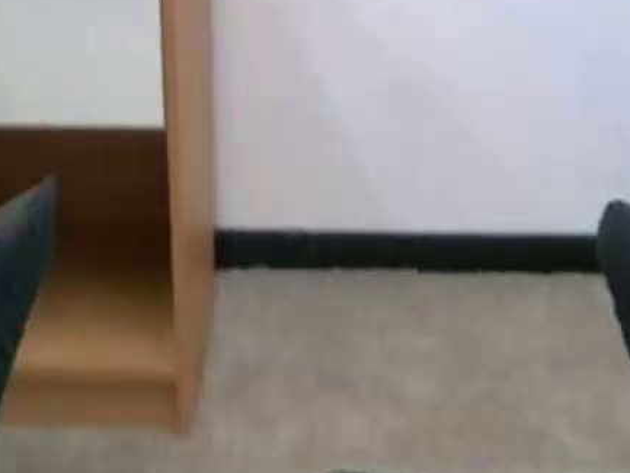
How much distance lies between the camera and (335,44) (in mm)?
1003

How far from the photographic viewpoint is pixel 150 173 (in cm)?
102.0

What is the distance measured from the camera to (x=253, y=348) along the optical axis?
0.926 meters

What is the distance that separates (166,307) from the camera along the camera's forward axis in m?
0.855

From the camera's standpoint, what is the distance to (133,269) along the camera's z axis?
92.6 cm

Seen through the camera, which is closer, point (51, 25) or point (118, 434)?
point (51, 25)

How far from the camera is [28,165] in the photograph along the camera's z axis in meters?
1.012

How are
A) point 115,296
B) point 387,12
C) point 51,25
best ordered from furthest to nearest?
point 387,12, point 115,296, point 51,25

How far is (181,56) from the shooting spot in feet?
2.304

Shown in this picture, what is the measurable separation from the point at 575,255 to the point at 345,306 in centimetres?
36.2

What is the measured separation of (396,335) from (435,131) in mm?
235

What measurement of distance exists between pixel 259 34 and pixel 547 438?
0.543 m

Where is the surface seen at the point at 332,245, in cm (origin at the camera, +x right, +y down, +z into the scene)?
(2.4, 0.9, 108.1)

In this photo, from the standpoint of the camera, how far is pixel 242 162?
1047mm

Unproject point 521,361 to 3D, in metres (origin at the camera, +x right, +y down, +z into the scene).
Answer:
(0.264, 0.120, 0.933)

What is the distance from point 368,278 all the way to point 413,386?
0.704 ft

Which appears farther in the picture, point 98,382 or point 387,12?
point 387,12

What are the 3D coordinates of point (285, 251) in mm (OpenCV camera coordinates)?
(-46, 16, 1080)

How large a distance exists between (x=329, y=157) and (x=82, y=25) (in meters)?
0.463

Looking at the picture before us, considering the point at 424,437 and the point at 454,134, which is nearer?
the point at 424,437

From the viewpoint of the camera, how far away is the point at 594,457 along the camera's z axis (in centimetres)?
80.2

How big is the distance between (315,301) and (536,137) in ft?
1.202

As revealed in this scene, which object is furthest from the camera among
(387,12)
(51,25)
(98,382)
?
(387,12)
